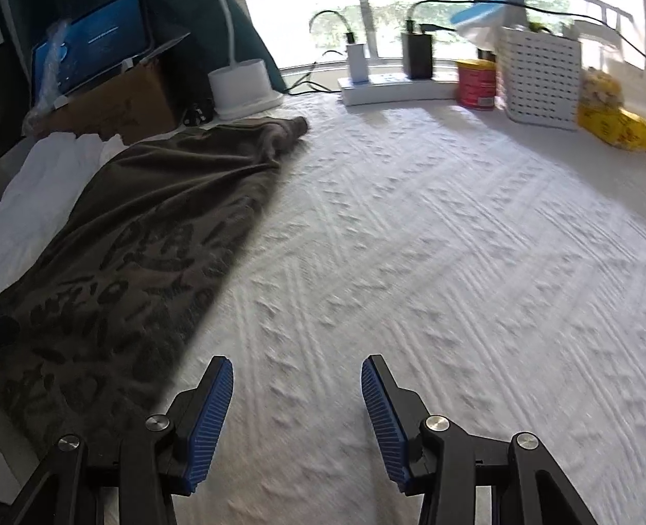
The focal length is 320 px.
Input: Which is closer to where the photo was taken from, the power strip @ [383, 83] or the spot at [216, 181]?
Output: the spot at [216, 181]
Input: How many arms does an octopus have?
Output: An octopus has eight arms.
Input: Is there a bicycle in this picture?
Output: No, there is no bicycle in view.
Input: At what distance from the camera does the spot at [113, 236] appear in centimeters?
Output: 21.3 cm
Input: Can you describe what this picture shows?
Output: Two black gripper fingers with blue ridged pads reach over a white textured cover, with a dark brown patterned cloth on the left and plugs, cables, a red container and a white basket near a bright window.
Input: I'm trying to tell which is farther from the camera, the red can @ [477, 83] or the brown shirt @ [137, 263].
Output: the red can
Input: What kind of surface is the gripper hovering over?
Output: It is over a white fabric cover with a raised, textured pattern.
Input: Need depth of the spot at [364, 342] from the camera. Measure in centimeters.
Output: 14.2 cm
